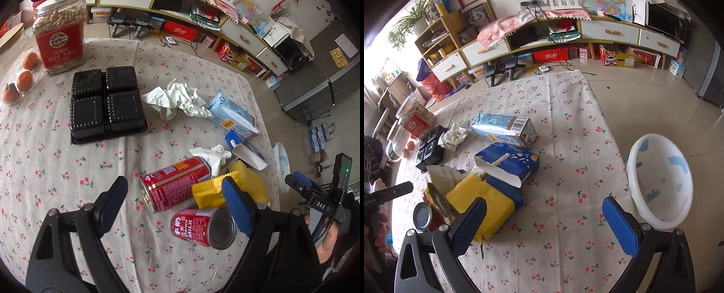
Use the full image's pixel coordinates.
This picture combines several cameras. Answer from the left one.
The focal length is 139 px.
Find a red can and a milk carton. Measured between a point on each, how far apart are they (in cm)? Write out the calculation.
Red can: at (178, 183), depth ≈ 15.2 cm
Milk carton: at (233, 117), depth ≈ 23.5 cm
Difference in the image plane ≈ 14.0 cm
Depth difference = 23.5 − 15.2 = 8.3 cm
Straight-line distance = √(difference in the image plane² + depth difference²) = √(14.0² + 8.3²) = 16.3 cm
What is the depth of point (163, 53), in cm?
27.8
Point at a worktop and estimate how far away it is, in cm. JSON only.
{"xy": [55, 157], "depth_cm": 13.9}
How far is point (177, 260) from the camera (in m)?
0.157
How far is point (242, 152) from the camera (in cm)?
22.0
